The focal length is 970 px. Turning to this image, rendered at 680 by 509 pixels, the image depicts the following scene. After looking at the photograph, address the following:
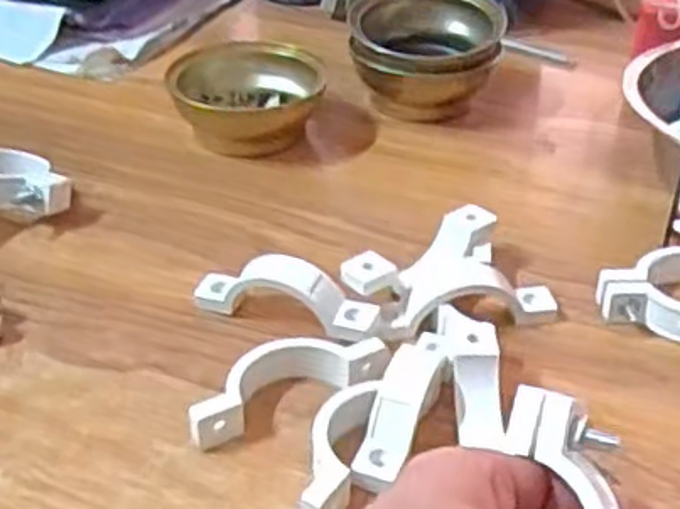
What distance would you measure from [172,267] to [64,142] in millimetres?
164

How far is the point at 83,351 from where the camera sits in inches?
17.29

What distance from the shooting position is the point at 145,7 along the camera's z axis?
758 mm

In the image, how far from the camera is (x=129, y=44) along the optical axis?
70.7cm

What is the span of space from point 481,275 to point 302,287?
0.288 feet

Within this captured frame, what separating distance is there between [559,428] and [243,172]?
336 millimetres

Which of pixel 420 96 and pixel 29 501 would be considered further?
pixel 420 96

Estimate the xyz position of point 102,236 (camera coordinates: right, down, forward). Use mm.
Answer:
(-127, -9, 517)

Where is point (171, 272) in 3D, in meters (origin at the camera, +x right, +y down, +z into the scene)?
(-0.086, 0.009, 0.492)

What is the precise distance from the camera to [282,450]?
0.39 meters

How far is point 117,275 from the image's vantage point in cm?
48.9

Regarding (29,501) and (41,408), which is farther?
(41,408)

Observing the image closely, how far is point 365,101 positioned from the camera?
66.6 centimetres

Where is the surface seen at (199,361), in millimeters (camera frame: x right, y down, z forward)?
(-63, 48, 435)

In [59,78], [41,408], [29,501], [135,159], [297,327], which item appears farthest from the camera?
[59,78]

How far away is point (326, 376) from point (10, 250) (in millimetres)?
198

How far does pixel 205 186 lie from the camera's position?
22.31 inches

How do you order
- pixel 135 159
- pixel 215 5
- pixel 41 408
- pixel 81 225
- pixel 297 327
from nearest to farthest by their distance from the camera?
pixel 41 408 < pixel 297 327 < pixel 81 225 < pixel 135 159 < pixel 215 5

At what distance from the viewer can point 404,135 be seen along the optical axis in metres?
0.62

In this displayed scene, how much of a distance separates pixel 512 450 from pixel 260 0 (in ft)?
2.04

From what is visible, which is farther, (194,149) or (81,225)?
(194,149)

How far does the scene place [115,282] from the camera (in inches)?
19.11

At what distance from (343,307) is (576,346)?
108 mm
